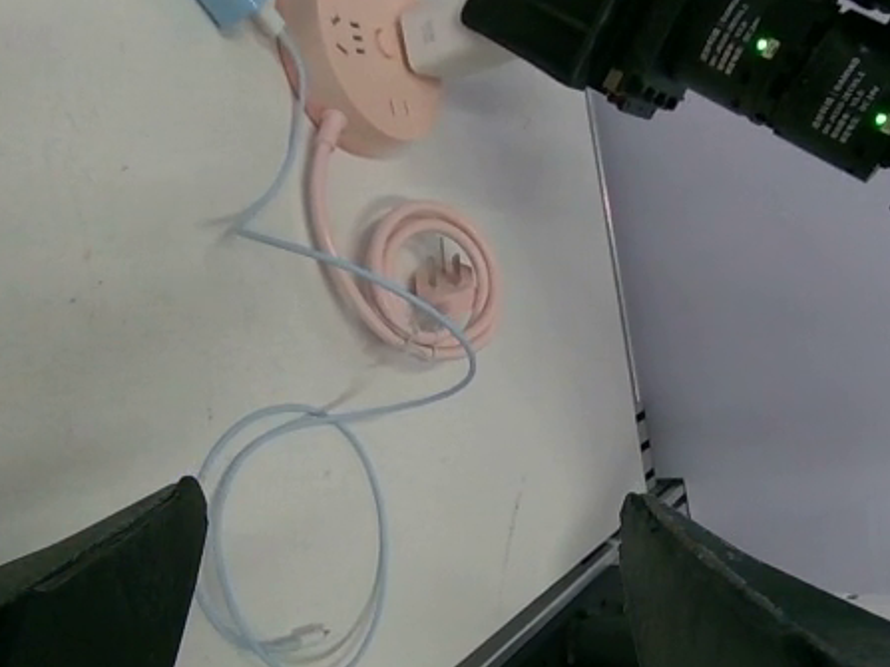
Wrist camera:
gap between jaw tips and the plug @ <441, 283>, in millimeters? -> About 338 millimetres
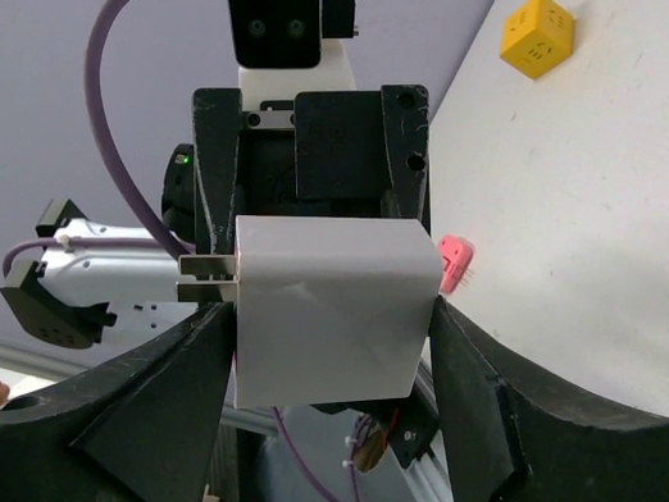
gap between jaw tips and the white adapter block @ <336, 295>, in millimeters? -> About 17 millimetres
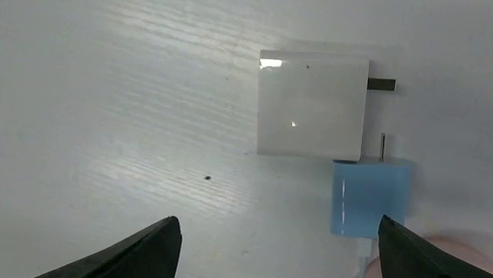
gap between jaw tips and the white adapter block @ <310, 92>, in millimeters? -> About 79 millimetres
